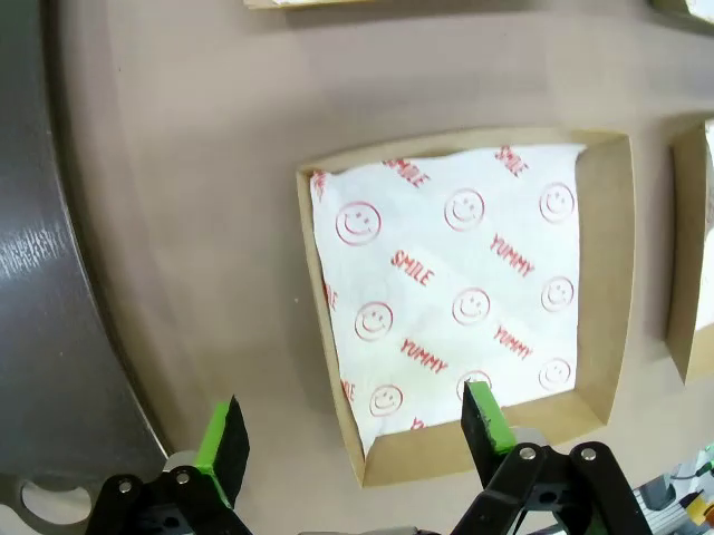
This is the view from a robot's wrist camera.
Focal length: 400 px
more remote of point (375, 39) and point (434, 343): Point (434, 343)
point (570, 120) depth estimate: 157 millimetres
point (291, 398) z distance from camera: 190 millimetres
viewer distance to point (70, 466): 198 millimetres
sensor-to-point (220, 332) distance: 178 millimetres
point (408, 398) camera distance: 193 millimetres
